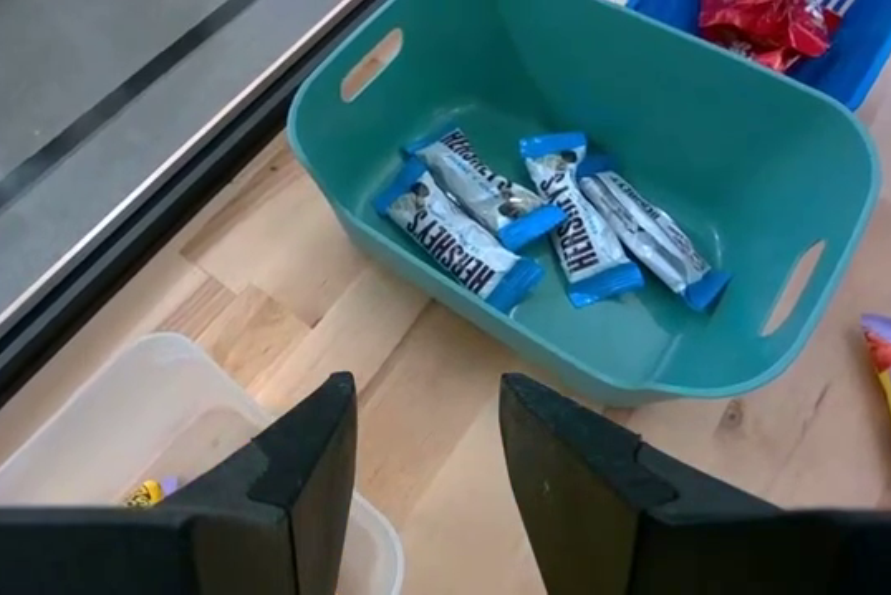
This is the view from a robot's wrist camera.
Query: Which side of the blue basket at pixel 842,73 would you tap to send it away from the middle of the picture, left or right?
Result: Left
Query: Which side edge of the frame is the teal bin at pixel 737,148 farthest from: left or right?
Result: Left
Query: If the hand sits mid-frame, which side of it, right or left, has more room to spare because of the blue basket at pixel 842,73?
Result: Left
